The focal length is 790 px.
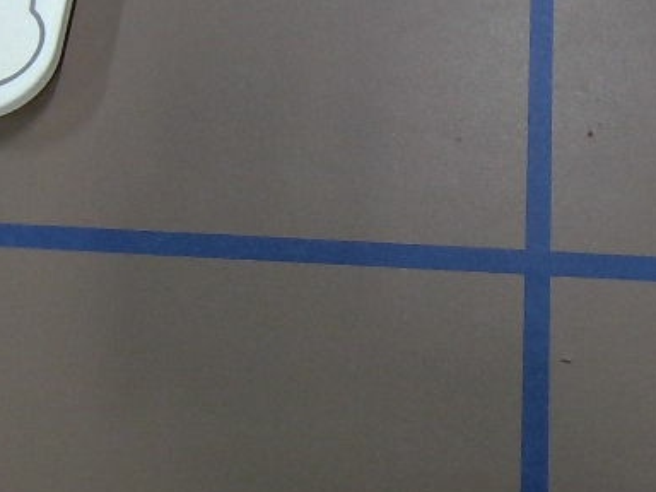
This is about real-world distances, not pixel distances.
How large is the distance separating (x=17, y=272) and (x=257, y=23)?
0.14 m

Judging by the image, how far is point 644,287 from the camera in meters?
0.30

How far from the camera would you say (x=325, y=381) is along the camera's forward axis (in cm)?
30.2

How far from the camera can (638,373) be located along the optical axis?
0.951 feet

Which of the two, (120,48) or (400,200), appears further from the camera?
(120,48)

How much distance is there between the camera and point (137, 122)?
343 mm

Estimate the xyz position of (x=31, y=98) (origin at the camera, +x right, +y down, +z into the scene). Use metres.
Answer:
(-0.124, -0.062, 0.343)

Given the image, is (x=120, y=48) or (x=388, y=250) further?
(x=120, y=48)

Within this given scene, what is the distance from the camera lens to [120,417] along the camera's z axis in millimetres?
308

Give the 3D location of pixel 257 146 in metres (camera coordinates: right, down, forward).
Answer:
(-0.029, -0.042, 0.333)

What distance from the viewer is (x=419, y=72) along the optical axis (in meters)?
0.34

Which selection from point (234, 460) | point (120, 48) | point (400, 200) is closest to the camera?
point (234, 460)

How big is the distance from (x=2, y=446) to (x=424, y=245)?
178 millimetres

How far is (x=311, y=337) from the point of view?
1.010 feet

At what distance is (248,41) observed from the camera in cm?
34.8

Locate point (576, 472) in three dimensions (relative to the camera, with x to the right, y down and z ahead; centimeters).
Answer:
(9.1, 8.3, 28.3)

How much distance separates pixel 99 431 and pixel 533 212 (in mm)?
188

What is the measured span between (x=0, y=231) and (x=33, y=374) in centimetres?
6.2

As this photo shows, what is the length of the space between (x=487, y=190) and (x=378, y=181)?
45 mm

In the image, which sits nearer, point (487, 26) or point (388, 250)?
point (388, 250)

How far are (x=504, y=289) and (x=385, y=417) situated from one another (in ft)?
0.22

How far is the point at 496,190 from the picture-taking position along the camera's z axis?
31.6 cm

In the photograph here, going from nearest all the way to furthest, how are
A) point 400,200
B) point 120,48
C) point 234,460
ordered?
point 234,460, point 400,200, point 120,48
